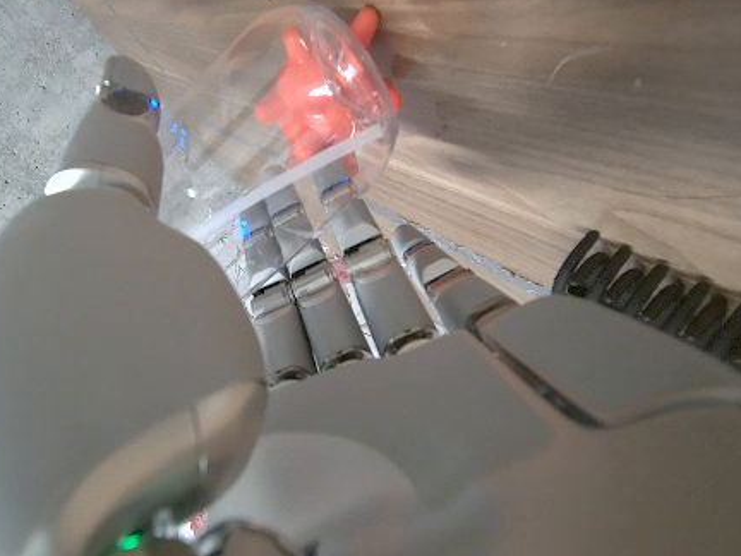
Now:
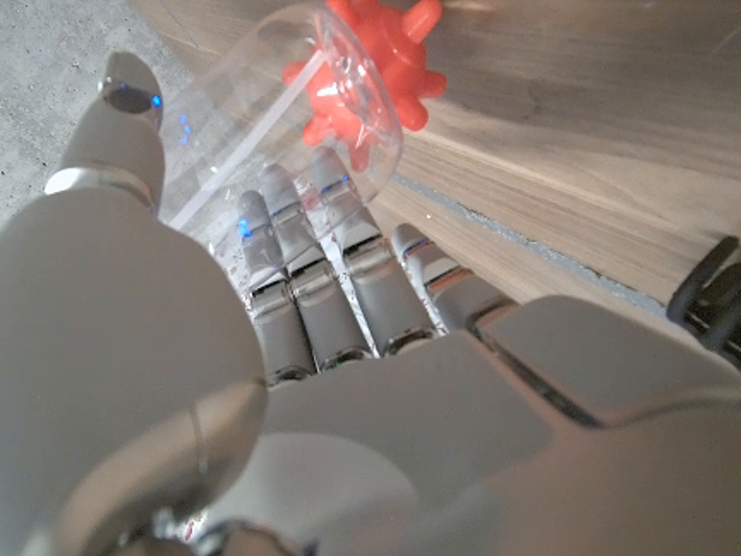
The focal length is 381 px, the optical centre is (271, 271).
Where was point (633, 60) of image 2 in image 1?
[502, 86]
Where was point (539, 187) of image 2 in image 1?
[457, 196]
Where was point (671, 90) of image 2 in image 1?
[530, 110]
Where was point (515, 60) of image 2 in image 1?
[423, 86]
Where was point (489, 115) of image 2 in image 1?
[411, 133]
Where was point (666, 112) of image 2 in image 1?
[531, 128]
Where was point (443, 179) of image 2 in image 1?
[384, 193]
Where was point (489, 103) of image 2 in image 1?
[410, 123]
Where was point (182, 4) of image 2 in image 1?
[148, 31]
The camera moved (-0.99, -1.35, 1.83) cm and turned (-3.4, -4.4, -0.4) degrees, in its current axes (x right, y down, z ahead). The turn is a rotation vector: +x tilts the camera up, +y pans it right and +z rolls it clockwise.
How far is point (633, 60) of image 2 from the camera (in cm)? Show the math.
Same point in image 1: (502, 86)
Lens distortion: small, but non-square pixels can throw off triangulation
Depth by eye: about 11.2 cm
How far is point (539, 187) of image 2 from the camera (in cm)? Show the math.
Same point in image 1: (457, 196)
Lens distortion: small, but non-square pixels can throw off triangulation
Depth by eye: about 19.4 cm
